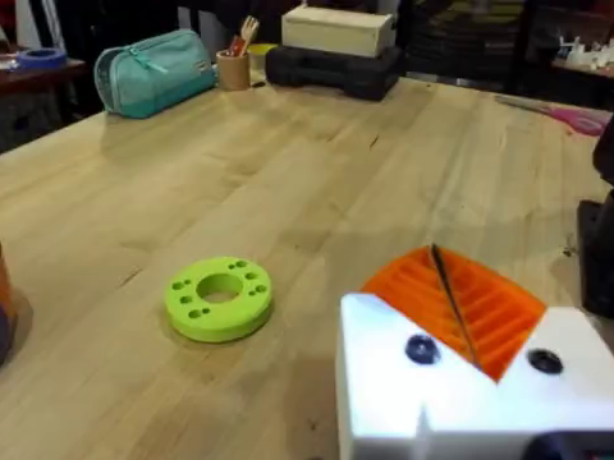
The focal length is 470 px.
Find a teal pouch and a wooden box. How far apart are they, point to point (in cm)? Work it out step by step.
Teal pouch: at (154, 69), depth: about 73.1 cm
Wooden box: at (339, 28), depth: about 85.9 cm
Offset across the image: about 32.0 cm
Depth offset = 85.9 - 73.1 = 12.8 cm
Straight-line distance = sqrt(offset across the image^2 + depth offset^2) = sqrt(32.0^2 + 12.8^2) = 34.5 cm
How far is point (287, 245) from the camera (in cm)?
47.9
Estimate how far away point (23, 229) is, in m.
0.481
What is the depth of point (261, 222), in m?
0.510
